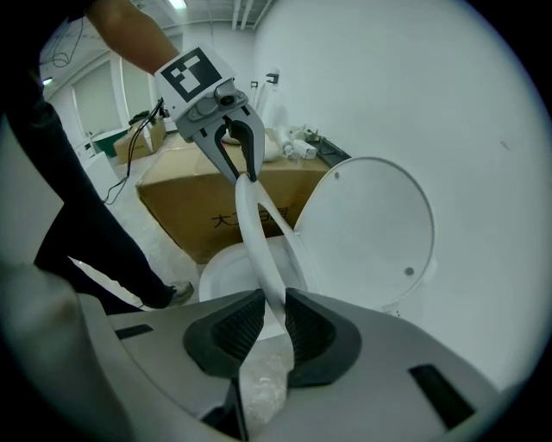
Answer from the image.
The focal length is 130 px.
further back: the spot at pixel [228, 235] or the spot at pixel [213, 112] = The spot at pixel [228, 235]
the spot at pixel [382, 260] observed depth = 228 millimetres
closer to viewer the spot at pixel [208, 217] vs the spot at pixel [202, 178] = The spot at pixel [202, 178]
